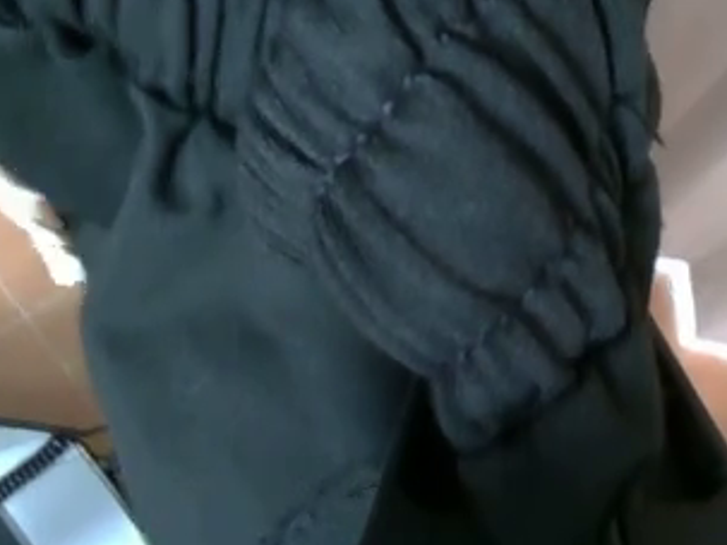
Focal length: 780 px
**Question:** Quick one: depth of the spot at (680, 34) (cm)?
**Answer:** 85.9cm

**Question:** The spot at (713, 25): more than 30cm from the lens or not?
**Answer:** Yes

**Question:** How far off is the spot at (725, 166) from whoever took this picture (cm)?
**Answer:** 92.1cm

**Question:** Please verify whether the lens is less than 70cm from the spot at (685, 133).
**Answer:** No

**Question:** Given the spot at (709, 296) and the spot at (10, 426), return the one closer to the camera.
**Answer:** The spot at (10, 426)

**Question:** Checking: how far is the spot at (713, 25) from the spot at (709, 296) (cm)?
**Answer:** 49.9cm

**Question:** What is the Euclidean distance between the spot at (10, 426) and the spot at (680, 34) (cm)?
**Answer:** 86.1cm

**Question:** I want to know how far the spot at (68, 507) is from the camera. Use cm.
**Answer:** 85.5cm

